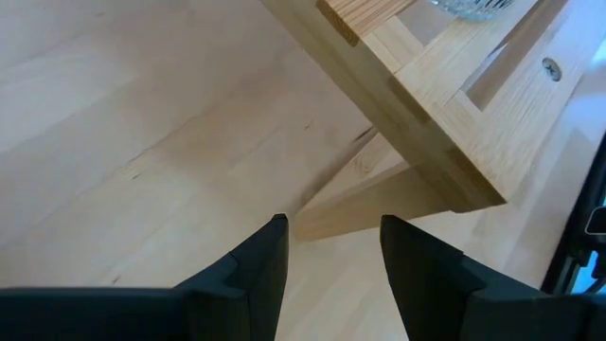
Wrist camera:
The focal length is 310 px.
**Order the surface at <510, 125> and the surface at <42, 74> by distance to the camera: which is closest? Return JSON.**
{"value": "surface at <510, 125>"}

**Distance from camera: which is greater, the surface at <232, 141> or the surface at <366, 67>? Return JSON.**
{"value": "surface at <232, 141>"}

**What's the distance from my viewpoint to the surface at <513, 159> (centimeters)? Return JSON.**
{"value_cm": 8.6}

**Range to the surface at <367, 96> (centimeters)? Return JSON.**
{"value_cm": 9.3}

